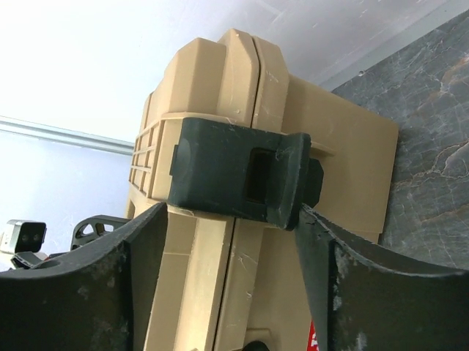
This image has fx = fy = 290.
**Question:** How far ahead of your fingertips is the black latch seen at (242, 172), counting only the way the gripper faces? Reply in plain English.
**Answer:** The forward distance from the fingertips along the approach axis to the black latch seen at (242, 172) is 23 mm.

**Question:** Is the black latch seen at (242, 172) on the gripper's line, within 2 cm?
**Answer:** yes

